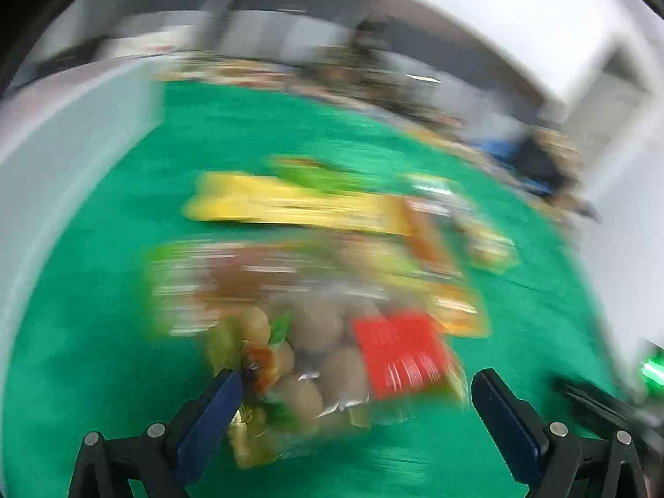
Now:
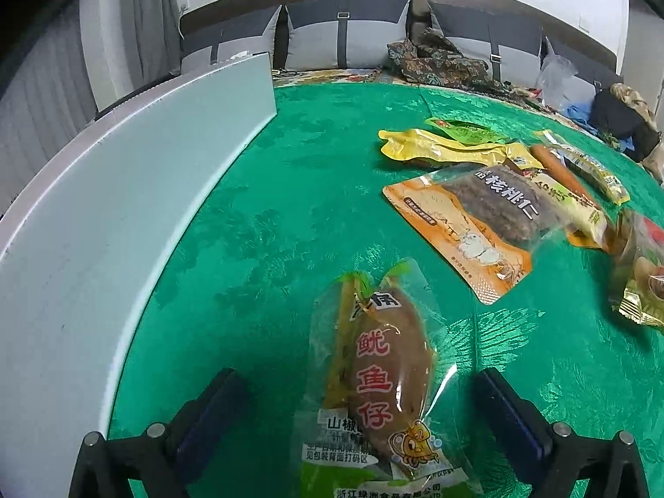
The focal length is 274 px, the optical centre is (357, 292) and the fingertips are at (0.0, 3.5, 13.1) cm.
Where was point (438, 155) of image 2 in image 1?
[258, 214]
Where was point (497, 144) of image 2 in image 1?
[353, 199]
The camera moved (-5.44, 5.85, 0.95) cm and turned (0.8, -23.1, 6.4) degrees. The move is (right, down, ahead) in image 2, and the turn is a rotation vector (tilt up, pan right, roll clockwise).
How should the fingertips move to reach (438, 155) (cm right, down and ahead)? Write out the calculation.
Match in image 1: (258, 214)
Lens distortion: too large to triangulate
Depth by eye: about 20.0 cm
Right of the camera: about 6.7 cm
Down from the camera: about -11.5 cm
From the fingertips = (right, down, depth) - fingertips = (6.7, -11.5, 20.0) - (0.0, 3.5, 13.1) = (6.7, -15.0, 6.9) cm
Would the fingertips close on that exact spot? no
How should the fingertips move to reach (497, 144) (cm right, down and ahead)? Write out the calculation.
Match in image 1: (353, 199)
Lens distortion: too large to triangulate
Depth by eye: about 21.1 cm
Right of the camera: about 13.6 cm
Down from the camera: about -14.4 cm
From the fingertips = (right, down, depth) - fingertips = (13.6, -14.4, 21.1) - (0.0, 3.5, 13.1) = (13.6, -17.9, 8.0) cm
Would the fingertips close on that exact spot? no
